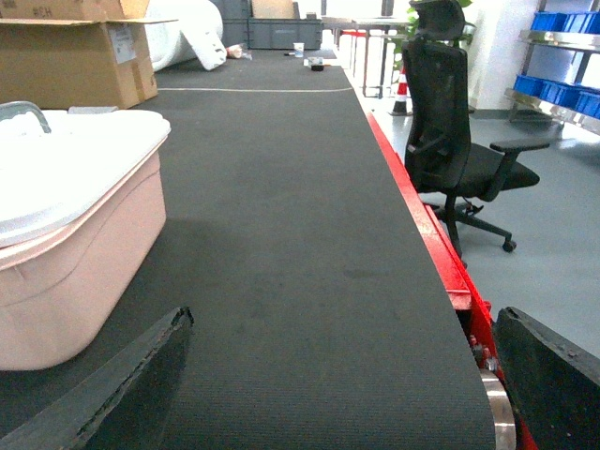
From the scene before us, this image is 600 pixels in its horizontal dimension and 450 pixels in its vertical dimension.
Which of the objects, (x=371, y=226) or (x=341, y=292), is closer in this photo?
(x=341, y=292)

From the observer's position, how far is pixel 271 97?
1368 millimetres

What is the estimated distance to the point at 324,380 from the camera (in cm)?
34.1

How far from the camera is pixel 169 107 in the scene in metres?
1.216

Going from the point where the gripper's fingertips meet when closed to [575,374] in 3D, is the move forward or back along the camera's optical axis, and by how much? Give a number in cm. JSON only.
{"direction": "back", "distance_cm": 2.9}

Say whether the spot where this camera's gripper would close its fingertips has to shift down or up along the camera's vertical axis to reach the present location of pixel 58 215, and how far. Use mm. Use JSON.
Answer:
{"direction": "up", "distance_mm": 37}

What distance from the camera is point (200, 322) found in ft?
1.296

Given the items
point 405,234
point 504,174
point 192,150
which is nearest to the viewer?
point 405,234

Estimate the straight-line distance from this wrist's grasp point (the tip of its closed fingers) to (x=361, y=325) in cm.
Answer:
30.5

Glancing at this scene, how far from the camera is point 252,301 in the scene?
1.394ft

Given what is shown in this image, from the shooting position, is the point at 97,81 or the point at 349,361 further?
the point at 97,81

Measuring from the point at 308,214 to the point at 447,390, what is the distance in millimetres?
348

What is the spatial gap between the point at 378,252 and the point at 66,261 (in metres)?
0.360

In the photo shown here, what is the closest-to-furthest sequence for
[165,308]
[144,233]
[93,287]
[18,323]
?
[18,323] < [93,287] < [165,308] < [144,233]

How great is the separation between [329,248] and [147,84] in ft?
3.682

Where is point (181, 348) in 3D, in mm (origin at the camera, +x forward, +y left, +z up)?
(97, 32, -30)

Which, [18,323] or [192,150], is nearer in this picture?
[18,323]

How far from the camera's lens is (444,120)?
1567 millimetres

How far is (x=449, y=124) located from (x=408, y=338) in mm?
1379

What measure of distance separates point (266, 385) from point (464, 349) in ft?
0.644

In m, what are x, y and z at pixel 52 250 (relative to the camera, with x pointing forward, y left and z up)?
(0.281, 0.191, -0.012)

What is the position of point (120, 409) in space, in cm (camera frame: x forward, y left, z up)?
(7.2, 3.6, -3.4)

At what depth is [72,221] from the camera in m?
0.291

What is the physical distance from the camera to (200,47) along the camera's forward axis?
185.0 cm

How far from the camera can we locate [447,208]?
6.140 feet

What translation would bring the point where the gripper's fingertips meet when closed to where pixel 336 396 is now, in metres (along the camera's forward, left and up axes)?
(0.228, -0.017, -0.119)

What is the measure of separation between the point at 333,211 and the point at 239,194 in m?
0.176
